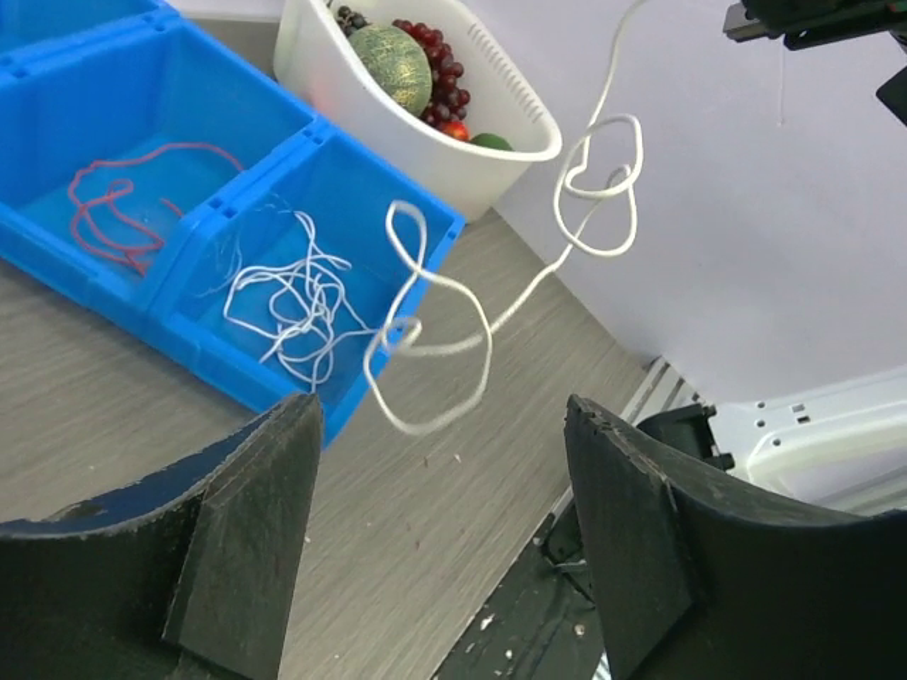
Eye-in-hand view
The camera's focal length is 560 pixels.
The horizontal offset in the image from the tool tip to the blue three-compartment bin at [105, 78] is 25.9cm to the left.
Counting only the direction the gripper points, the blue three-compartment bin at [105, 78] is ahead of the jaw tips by 34.3cm.
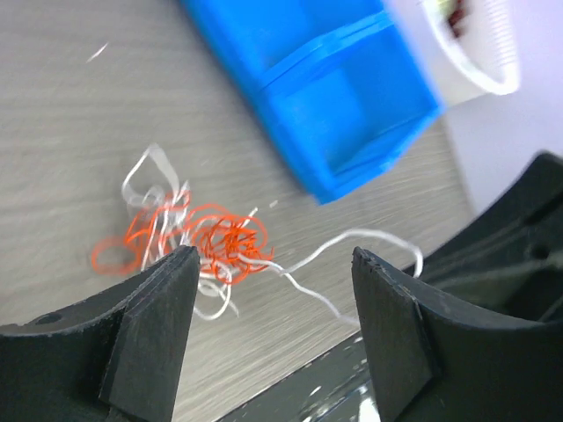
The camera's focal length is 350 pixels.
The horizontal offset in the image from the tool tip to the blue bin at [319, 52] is 4.4cm to the right.
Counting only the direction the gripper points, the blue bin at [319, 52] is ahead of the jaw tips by 27.3cm.
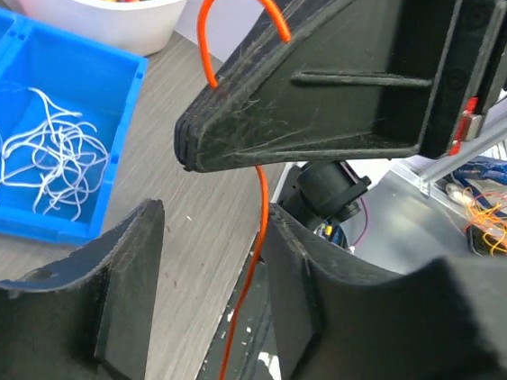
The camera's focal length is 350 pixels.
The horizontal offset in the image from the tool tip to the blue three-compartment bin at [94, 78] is 16.6cm to the left.
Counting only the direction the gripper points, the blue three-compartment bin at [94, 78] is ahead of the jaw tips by 32.0cm.
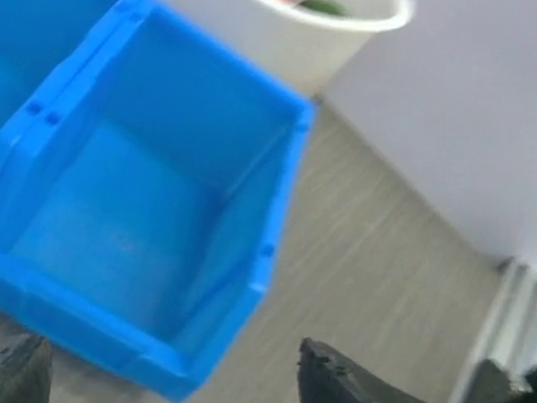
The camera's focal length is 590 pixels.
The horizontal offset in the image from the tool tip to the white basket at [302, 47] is 10.3cm to the right.
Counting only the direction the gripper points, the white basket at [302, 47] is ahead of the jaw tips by 38.1cm.
